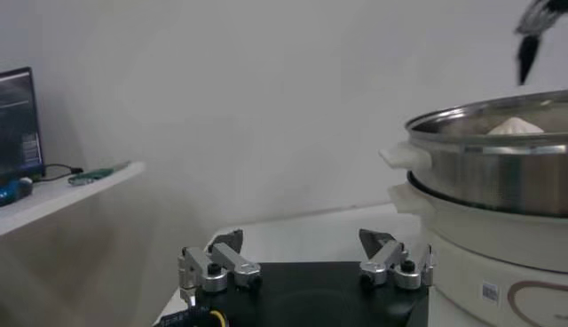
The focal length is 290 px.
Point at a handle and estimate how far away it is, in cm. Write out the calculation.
Pixel: (406, 156)
Edge pixels: (381, 155), (429, 155)
Apparent span = 429 - 381 = 48 px
Actual span ≈ 5.8 cm
Distance = focal length · actual span / apparent span = 290 · 5.8 / 48 = 35.0 cm
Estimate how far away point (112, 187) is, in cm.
77.8
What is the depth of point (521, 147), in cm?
24.7
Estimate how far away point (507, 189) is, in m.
0.261
